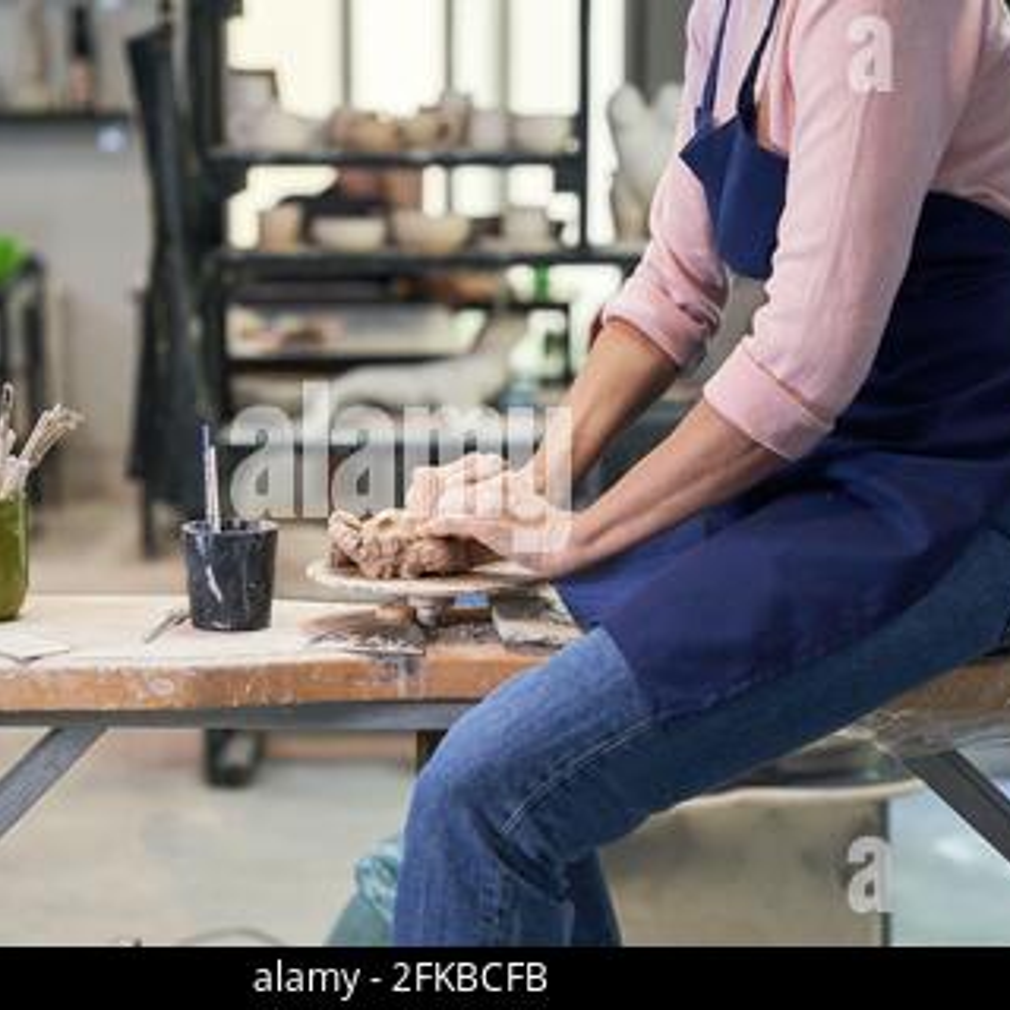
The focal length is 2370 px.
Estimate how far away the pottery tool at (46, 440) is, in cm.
231.2
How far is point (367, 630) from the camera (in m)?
2.176
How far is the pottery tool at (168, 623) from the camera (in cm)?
224.8
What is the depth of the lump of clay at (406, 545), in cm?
214.3
